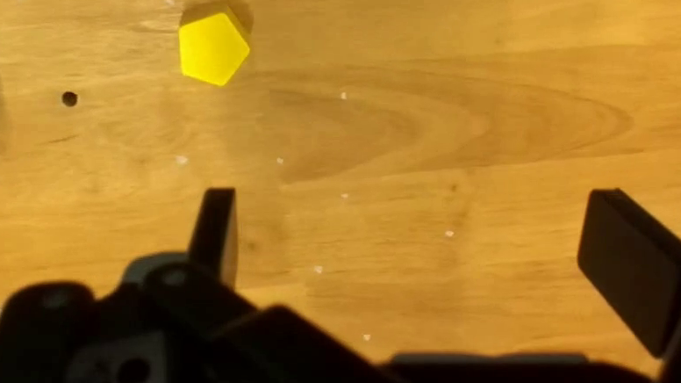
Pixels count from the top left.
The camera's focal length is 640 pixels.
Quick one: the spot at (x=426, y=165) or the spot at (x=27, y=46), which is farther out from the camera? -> My answer is the spot at (x=426, y=165).
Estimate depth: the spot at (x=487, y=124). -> I'd say 416 mm.
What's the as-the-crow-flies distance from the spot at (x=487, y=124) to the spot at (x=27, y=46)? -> Just about 282 mm.
